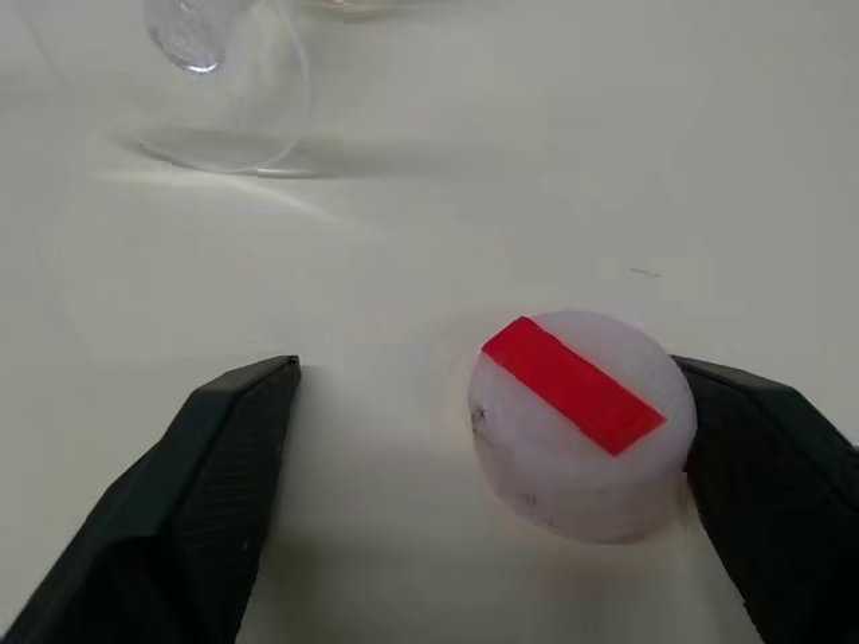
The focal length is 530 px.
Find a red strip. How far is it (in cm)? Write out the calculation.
Pixel: (610, 412)
Edge pixels: (502, 331), (641, 437)
Size in the image = √((641 - 502)² + (437 - 331)²) = 175 px
Actual size ≈ 2.6 cm
Distance = focal length × actual size / size in the image = 530 × 2.6 / 175 = 7.9 cm
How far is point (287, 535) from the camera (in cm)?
9.0
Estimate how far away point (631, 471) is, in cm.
7.5
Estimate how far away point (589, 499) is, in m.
0.08
